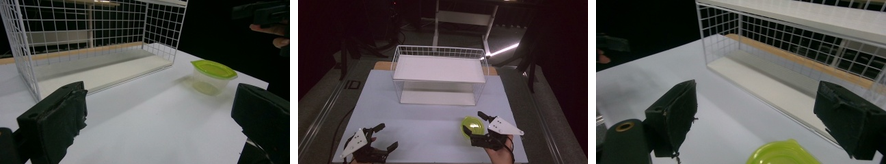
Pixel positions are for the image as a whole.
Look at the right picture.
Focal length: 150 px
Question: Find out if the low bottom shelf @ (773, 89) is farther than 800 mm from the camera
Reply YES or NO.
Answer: NO

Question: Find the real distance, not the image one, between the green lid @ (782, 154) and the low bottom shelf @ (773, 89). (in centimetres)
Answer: Roughly 19.6 cm

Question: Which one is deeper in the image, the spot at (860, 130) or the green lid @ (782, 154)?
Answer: The green lid @ (782, 154)

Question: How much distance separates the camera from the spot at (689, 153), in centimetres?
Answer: Roughly 25.6 cm

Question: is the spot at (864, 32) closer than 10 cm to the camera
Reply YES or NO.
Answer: NO

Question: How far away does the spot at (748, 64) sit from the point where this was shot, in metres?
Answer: Roughly 0.468 m

